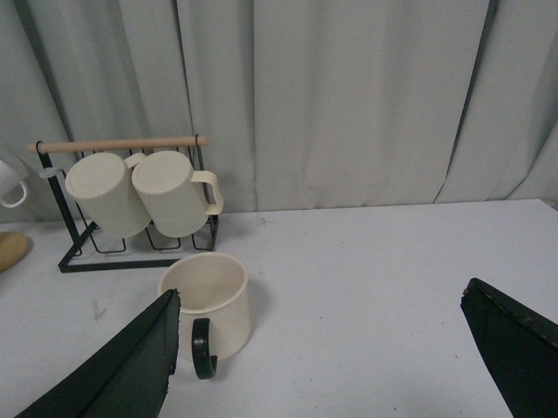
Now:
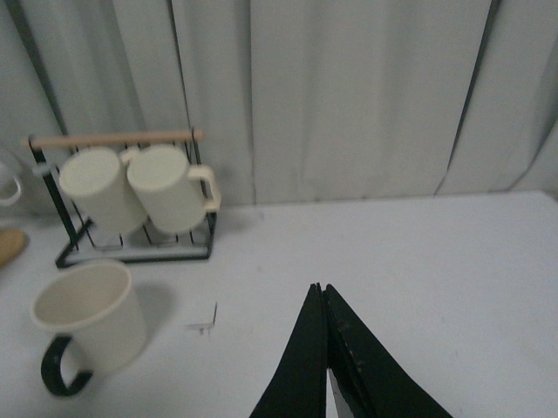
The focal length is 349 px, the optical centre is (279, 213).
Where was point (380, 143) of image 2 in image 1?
[380, 150]
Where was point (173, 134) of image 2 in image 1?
[177, 140]
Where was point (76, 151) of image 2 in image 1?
[82, 157]
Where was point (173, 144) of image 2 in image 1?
[177, 149]
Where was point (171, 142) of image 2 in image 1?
[175, 148]
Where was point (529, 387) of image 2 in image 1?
hidden
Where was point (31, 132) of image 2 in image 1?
[39, 139]
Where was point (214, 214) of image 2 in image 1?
[216, 219]
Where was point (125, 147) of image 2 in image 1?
[130, 153]
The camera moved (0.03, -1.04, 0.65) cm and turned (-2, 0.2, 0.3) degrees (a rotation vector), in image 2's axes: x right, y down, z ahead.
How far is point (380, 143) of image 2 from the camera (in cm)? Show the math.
Match in image 1: (380, 150)
Lens distortion: small
Corrected for the turn = (380, 150) rotated by (2, -0.2, -0.3) degrees = (379, 137)
Shift in y = 137 - 143 = -6 px, too small to triangulate
Estimated depth ≈ 56.4 cm
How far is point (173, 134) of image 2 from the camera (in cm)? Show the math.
Match in image 1: (177, 140)
Lens distortion: small
Corrected for the turn = (177, 140) rotated by (2, -0.2, -0.3) degrees = (174, 128)
Shift in y = 128 - 134 = -6 px, too small to triangulate
Estimated depth ≈ 46.9 cm
